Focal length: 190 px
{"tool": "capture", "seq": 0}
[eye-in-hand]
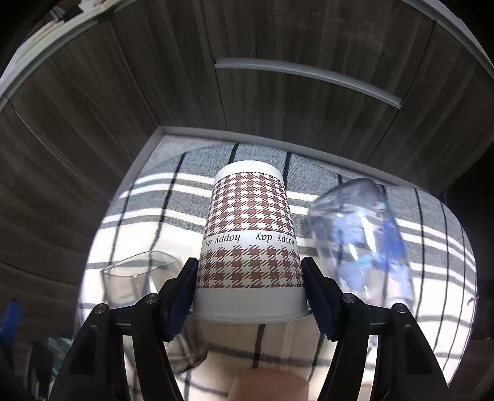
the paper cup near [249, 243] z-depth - 8.9 centimeters
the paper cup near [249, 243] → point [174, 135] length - 97.0 centimeters
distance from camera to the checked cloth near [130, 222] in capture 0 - 18.9 centimeters
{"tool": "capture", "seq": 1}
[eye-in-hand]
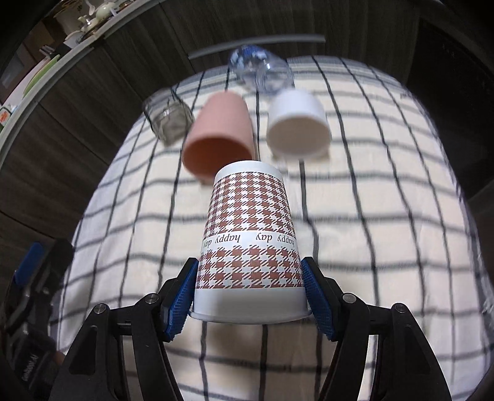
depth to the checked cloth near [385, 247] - 14.9 centimeters
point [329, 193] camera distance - 18.4 centimeters
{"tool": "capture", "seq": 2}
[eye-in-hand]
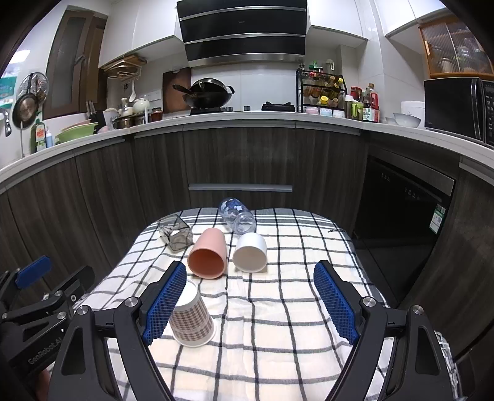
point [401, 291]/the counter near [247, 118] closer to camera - point [401, 291]
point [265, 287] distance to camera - 33.7 centimeters
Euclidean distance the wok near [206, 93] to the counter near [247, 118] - 36.2 centimeters
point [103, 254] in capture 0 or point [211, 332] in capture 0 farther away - point [103, 254] in capture 0
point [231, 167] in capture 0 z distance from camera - 12.0 centimeters
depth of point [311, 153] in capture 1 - 19.3 centimeters
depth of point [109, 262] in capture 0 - 17.1 centimeters
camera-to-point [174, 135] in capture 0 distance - 87.6 centimeters
